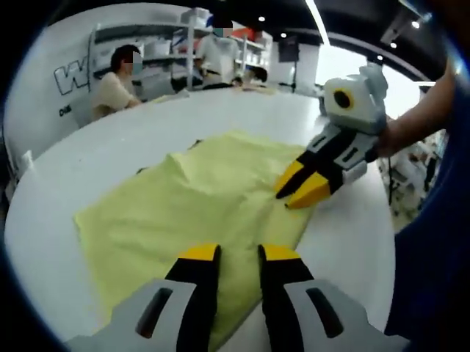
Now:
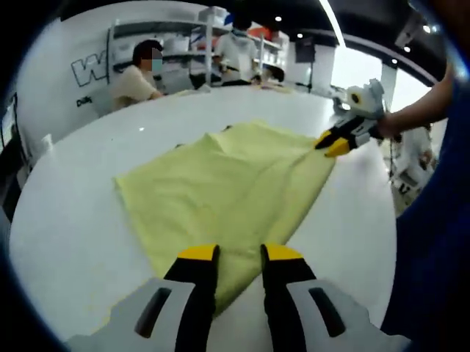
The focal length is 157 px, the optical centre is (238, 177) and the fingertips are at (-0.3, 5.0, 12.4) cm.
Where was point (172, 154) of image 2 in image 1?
[132, 182]
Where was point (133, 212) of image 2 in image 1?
[91, 254]
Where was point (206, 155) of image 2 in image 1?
[168, 181]
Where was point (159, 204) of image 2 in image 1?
[117, 244]
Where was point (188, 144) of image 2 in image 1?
[151, 167]
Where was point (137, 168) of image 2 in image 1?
[96, 200]
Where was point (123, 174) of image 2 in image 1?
[82, 208]
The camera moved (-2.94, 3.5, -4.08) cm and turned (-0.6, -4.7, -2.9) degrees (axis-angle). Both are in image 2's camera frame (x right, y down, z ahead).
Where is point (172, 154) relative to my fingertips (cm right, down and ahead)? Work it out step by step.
Same point in image 1: (132, 182)
Lens distortion: too large to triangulate
Depth ≈ 24.2 cm
Right of the camera ≈ -10.9 cm
Down from the camera ≈ -3.8 cm
Offset = (right, down, depth) - fingertips = (-10.9, -3.8, 24.2) - (-0.3, 5.0, 12.4) = (-10.6, -8.8, 11.8) cm
Would the fingertips close on that exact spot? no
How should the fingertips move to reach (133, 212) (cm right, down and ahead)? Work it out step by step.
Same point in image 1: (91, 254)
Lens distortion: too large to triangulate
Depth ≈ 14.6 cm
Right of the camera ≈ -12.0 cm
Down from the camera ≈ 4.0 cm
Offset = (right, down, depth) - fingertips = (-12.0, 4.0, 14.6) - (-0.3, 5.0, 12.4) = (-11.7, -1.0, 2.2) cm
Would the fingertips close on that exact spot? no
